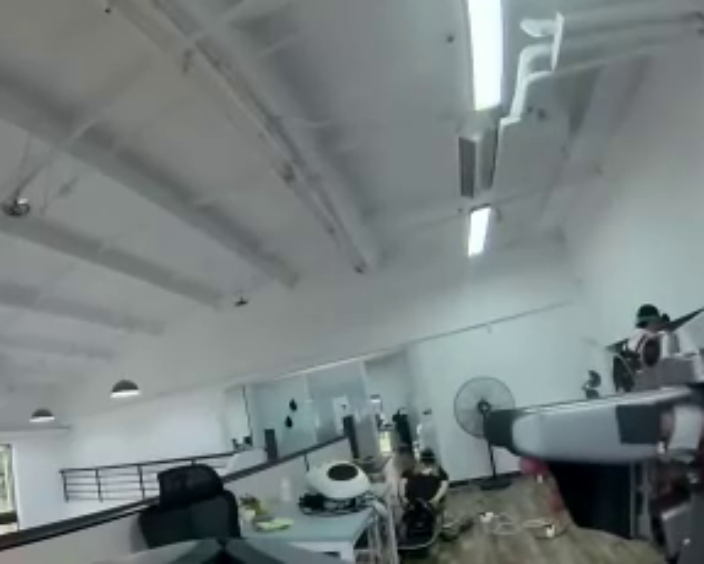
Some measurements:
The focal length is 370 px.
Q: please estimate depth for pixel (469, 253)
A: 5048 mm
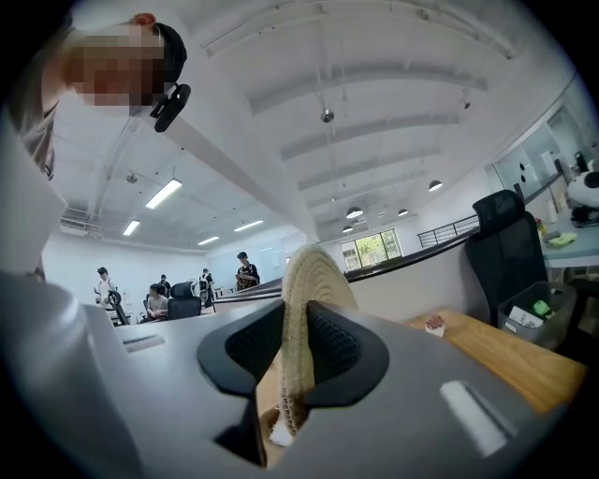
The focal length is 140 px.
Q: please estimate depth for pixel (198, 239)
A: 6094 mm
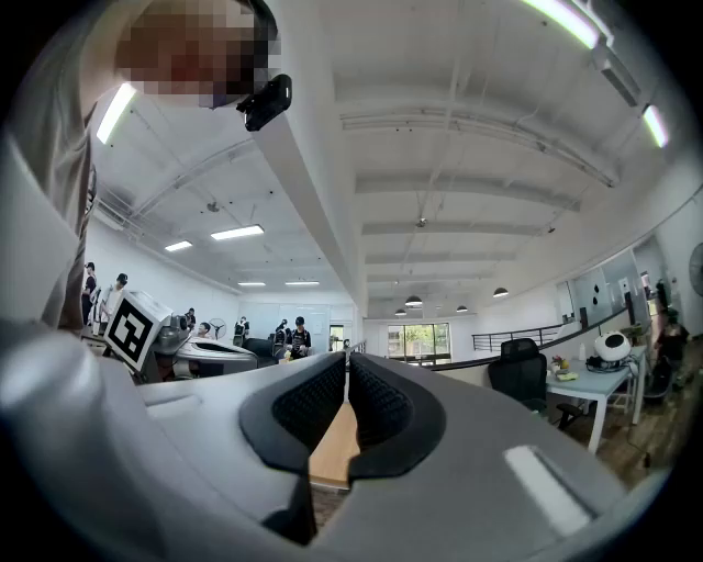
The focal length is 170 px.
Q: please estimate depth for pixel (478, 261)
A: 4927 mm
